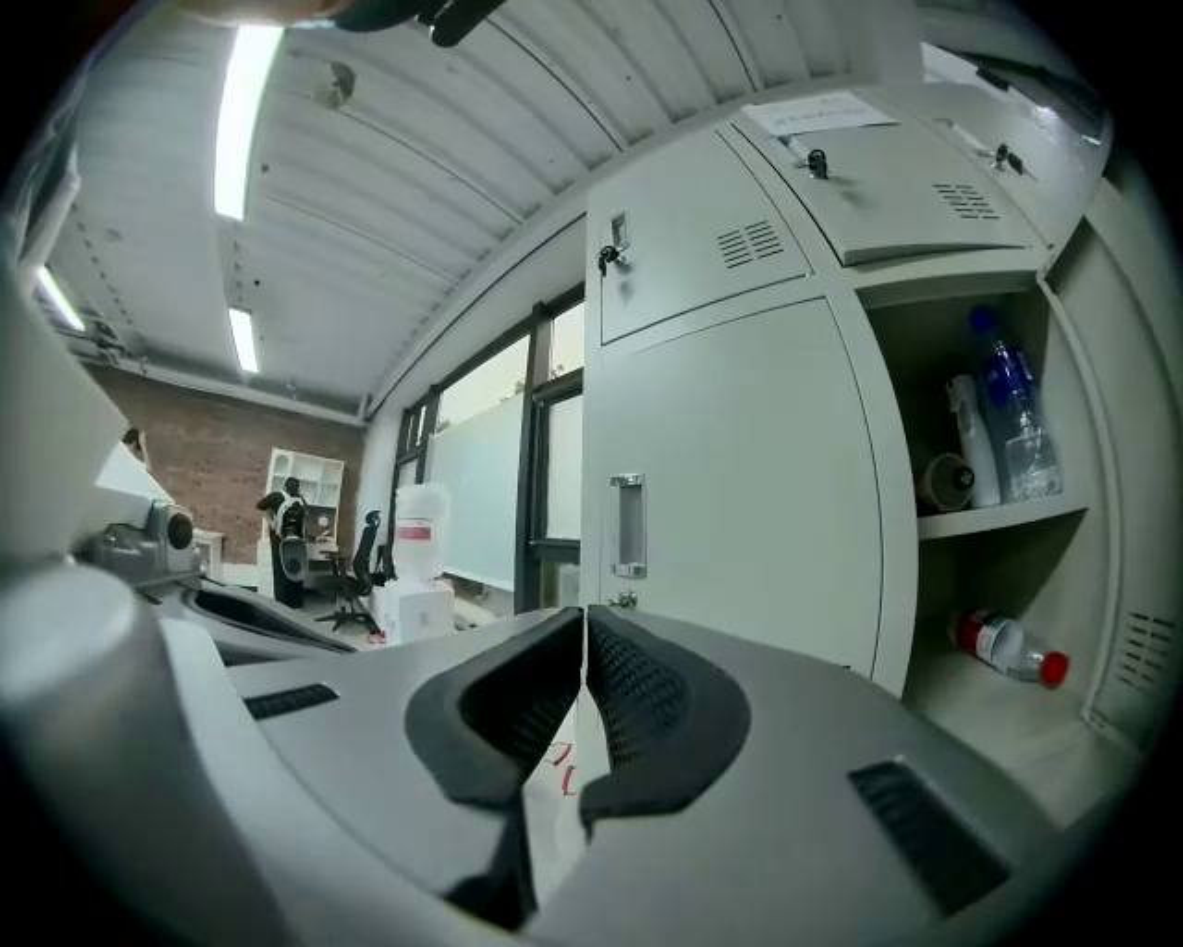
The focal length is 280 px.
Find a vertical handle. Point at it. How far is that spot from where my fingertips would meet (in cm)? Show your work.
Where the fingertips would meet: pixel (570, 599), depth: about 10.7 cm
Vertical handle: pixel (631, 485), depth: about 29.4 cm
Ahead = object depth - fingertip depth = 29.4 - 10.7 = 18.7 cm
Right of the fingertips: about 5.3 cm
Down from the fingertips: about -3.5 cm
Straight-line distance = sqrt(ahead^2 + right^2 + down^2) = sqrt(18.7^2 + 5.3^2 + (-3.5)^2) = 19.7 cm
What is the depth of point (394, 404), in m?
3.281
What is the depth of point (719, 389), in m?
0.250
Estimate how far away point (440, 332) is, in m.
2.105
